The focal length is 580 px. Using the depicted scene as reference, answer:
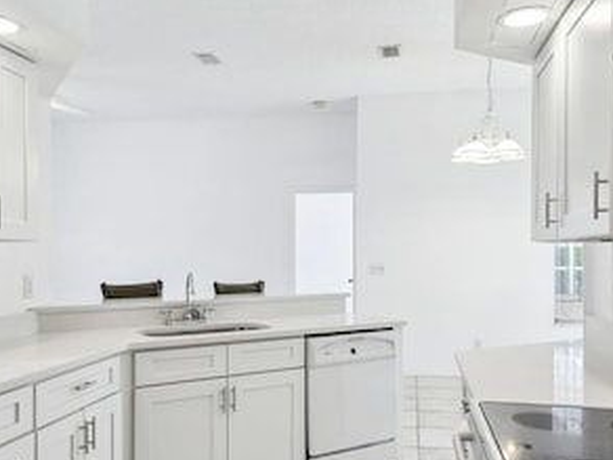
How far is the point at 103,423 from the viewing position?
2.34 meters

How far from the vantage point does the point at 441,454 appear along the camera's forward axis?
3.56 metres

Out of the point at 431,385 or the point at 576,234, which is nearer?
the point at 576,234

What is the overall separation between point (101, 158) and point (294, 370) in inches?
195

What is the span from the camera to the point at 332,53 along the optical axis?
14.7 ft

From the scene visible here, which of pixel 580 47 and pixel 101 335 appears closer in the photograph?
pixel 580 47

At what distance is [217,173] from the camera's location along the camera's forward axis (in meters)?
6.81

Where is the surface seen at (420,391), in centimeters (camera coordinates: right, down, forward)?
(101, 143, 506)

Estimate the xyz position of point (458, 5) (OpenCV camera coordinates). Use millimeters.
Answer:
(589, -860, 2281)

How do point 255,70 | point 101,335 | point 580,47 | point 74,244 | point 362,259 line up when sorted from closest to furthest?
point 580,47 → point 101,335 → point 255,70 → point 362,259 → point 74,244

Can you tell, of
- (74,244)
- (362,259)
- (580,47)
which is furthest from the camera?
(74,244)

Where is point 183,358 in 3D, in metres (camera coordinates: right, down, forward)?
(-0.56, 0.59, 2.65)

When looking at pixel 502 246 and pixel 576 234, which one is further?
pixel 502 246

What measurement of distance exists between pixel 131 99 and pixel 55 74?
124 inches

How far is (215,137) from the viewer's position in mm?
6824

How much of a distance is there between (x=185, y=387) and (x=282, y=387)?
51 centimetres

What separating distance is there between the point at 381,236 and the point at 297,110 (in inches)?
68.3

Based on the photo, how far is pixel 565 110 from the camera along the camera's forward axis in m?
2.01

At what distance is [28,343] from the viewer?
2.66 metres

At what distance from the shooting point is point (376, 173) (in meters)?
5.83

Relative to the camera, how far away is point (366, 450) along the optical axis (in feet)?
10.4

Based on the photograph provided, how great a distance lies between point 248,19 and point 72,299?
4.61 metres

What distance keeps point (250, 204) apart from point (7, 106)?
4.26 m
